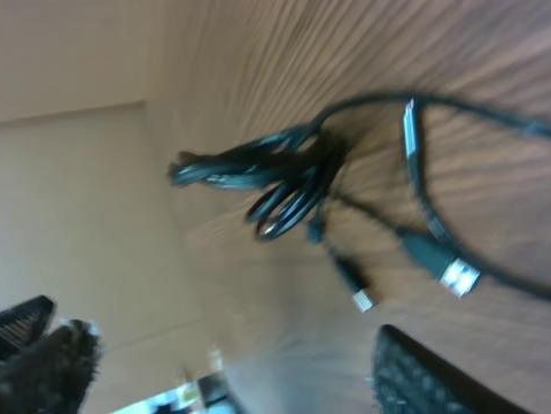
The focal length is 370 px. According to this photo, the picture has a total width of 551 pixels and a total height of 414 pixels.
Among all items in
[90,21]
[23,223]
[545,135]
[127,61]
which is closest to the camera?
[545,135]

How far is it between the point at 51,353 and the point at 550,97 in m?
0.17

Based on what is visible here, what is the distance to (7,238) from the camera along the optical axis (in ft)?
2.89

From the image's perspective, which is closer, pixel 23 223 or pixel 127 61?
pixel 127 61

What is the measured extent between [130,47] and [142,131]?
34.0 cm

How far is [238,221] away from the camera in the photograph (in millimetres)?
501

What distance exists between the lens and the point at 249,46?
334 mm

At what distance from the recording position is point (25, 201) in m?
0.91

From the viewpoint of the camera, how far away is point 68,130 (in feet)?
3.15

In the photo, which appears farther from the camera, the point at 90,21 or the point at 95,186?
the point at 95,186

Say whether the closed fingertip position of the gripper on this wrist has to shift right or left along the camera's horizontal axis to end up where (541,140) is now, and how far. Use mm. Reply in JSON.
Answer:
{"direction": "right", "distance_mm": 106}

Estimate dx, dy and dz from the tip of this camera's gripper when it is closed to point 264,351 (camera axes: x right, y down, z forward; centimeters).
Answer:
(-0.8, 17.9, 45.9)

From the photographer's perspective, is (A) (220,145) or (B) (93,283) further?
(B) (93,283)

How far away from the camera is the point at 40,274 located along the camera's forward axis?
894 mm

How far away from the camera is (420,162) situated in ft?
0.65

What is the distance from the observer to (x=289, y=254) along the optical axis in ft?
1.24

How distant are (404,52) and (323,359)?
0.958ft

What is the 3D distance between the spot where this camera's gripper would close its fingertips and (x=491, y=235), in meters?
0.13

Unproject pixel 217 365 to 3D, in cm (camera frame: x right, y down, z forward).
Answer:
(-15.9, 42.9, 100.2)

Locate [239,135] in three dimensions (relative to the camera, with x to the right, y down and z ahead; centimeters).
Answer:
(-4.1, -8.0, 41.2)

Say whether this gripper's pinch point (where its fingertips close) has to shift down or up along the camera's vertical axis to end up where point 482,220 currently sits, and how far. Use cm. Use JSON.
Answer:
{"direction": "up", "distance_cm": 2.8}

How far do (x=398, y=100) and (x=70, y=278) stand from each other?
3.150 ft

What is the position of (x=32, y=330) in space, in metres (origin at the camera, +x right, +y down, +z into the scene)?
(-0.199, 0.101, 0.286)

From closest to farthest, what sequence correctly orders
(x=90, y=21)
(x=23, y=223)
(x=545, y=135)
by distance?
(x=545, y=135)
(x=90, y=21)
(x=23, y=223)

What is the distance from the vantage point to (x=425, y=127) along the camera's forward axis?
0.619 feet

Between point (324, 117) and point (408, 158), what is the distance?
0.08 m

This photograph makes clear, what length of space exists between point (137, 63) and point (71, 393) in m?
0.83
